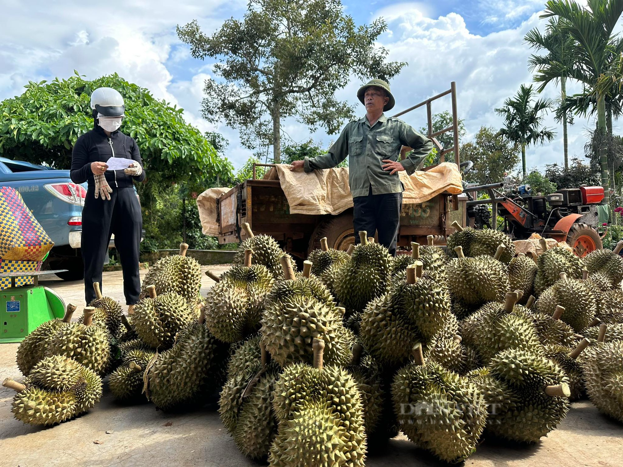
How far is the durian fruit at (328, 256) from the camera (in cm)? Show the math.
Edge pixels: (334, 249), (315, 275)
Real size ≈ 20.7 cm
Apparent size = √((334 − 315)² + (275 − 249)²) = 32 px
Focal length ≈ 440 px
Distance = focal length × real size ÷ apparent size = 440 × 20.7 ÷ 32 = 284.6 cm
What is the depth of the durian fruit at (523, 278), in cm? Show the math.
Edge pixels: (529, 257), (520, 302)
Real size ≈ 32.8 cm
Apparent size = √((529 − 520)² + (302 − 257)²) = 46 px
Distance = focal length × real size ÷ apparent size = 440 × 32.8 ÷ 46 = 313.7 cm
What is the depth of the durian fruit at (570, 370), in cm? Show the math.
Edge pixels: (578, 343), (578, 399)
Real size ≈ 30.9 cm
Apparent size = 399 − 343 = 56 px
Distance = focal length × real size ÷ apparent size = 440 × 30.9 ÷ 56 = 242.8 cm
